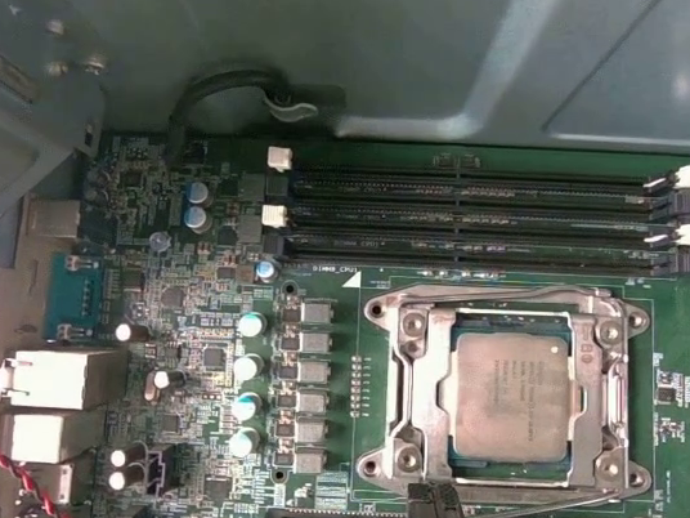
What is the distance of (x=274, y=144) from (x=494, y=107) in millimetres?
81

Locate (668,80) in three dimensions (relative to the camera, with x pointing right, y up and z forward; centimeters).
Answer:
(9.1, 5.0, 14.0)

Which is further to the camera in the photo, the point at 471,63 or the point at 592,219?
the point at 592,219

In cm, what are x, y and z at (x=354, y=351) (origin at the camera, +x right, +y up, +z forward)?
(0.4, -3.3, 18.2)

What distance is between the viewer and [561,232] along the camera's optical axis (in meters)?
0.18

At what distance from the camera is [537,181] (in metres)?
0.19

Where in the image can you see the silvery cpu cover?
[411, 376]

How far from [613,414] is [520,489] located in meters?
0.04

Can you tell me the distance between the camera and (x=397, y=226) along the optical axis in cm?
18.6

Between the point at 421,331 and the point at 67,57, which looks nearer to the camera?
the point at 67,57

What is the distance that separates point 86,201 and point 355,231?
0.10 meters

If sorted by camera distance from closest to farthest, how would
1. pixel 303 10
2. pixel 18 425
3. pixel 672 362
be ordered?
pixel 303 10, pixel 18 425, pixel 672 362

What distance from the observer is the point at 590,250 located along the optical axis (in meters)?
0.18

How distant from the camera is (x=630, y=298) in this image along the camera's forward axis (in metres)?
0.18

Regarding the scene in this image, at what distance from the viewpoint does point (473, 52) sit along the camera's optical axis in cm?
13.9

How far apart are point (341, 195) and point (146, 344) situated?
90mm

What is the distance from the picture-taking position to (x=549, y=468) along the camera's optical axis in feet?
0.56

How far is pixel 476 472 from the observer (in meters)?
0.17
